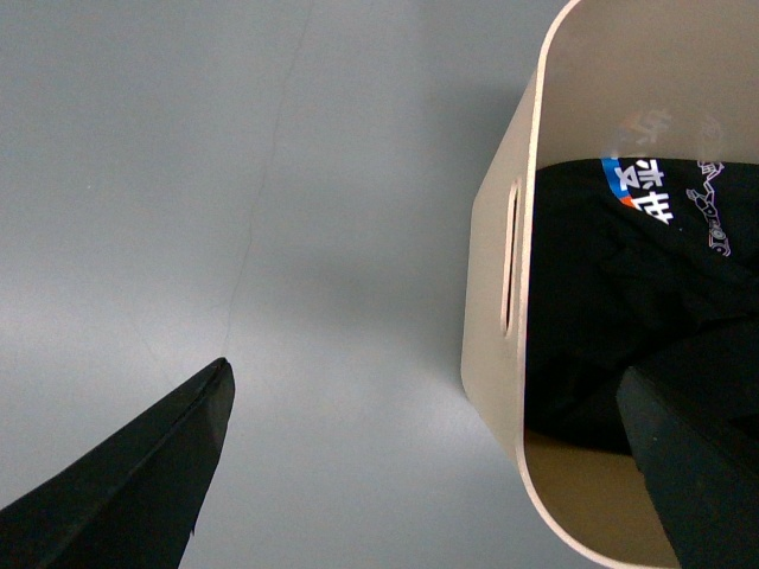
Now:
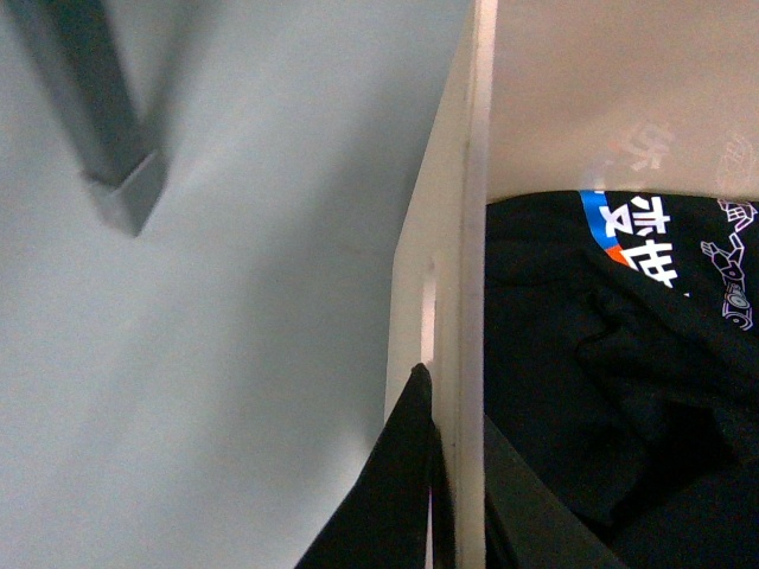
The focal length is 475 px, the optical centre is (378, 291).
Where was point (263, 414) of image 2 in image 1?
[343, 309]
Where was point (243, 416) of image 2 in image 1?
[327, 310]
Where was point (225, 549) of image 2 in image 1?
[313, 404]
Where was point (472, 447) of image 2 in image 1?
on the gripper
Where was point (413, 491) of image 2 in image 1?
on the gripper
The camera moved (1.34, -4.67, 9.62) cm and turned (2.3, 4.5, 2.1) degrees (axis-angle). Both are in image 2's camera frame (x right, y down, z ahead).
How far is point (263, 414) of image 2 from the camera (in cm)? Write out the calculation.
In image 1: (343, 309)
Lens distortion: small
Corrected for the turn = (343, 309) rotated by (-2.3, -4.5, -2.1) degrees = (306, 330)
Shift in y = 330 - 414 = -84 px
Pixels from centre = 330 - 291 = 39 px
Depth = (focal length * move down - pixels from centre * move ahead) / shift = (475 * (-4.67) - 39 * 9.62) / (-84) = (-2218.25 - 375.18) / (-84) = -2593.43 / (-84) = 30.9 cm
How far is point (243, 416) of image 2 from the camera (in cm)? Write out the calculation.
In image 1: (327, 310)
Lens distortion: small
Corrected for the turn = (327, 310) rotated by (-2.3, -4.5, -2.1) degrees = (290, 332)
Shift in y = 332 - 416 = -84 px
Pixels from centre = 332 - 291 = 41 px
Depth = (focal length * move down - pixels from centre * move ahead) / shift = (475 * (-4.67) - 41 * 9.62) / (-84) = (-2218.25 - 394.42) / (-84) = -2612.67 / (-84) = 31.1 cm
